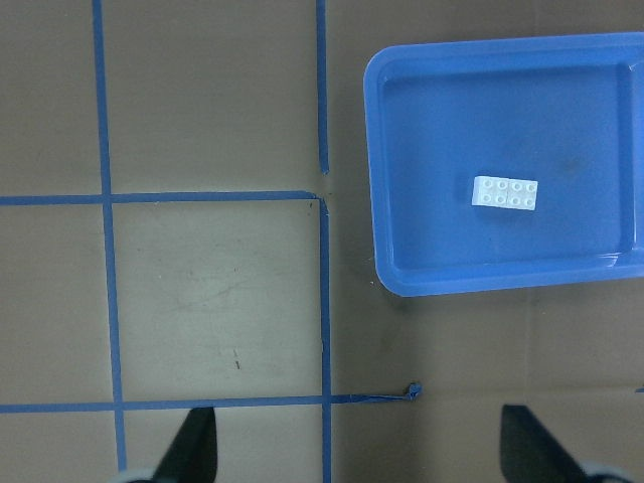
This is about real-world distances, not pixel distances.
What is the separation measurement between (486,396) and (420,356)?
0.10 m

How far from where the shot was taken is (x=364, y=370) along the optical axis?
0.54m

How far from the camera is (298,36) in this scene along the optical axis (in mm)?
508

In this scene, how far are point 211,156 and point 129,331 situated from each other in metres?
0.22

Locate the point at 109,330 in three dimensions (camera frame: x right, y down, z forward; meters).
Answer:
(-0.244, 0.099, 0.529)

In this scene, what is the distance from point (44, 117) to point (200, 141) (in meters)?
0.17

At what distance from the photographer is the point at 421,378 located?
54.8 cm

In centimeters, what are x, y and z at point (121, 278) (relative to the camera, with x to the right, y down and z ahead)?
(-22.8, 3.9, 52.4)

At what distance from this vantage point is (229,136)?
51.5 centimetres

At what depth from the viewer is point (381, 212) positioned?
497mm

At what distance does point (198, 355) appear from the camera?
0.54 metres

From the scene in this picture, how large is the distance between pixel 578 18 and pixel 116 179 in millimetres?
543

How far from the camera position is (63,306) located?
52.4 centimetres

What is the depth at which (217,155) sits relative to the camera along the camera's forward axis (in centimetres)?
51.7

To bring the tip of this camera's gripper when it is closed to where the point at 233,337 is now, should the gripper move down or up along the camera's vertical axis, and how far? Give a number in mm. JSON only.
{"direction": "down", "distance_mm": 50}

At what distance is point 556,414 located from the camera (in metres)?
0.56

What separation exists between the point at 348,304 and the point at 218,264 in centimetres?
15.5

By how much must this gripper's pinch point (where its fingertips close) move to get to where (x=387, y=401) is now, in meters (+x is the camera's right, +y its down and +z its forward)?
(0.062, 0.129, 0.388)

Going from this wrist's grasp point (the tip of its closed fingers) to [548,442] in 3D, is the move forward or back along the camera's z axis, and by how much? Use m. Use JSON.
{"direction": "back", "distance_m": 0.040}

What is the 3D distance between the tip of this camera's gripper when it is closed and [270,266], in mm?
378

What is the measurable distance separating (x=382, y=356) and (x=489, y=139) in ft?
0.91

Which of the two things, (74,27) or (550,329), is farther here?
(550,329)

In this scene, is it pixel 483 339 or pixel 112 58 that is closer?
pixel 112 58

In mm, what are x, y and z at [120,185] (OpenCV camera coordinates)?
(-226, -64, 515)

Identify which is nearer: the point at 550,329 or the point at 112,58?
the point at 112,58
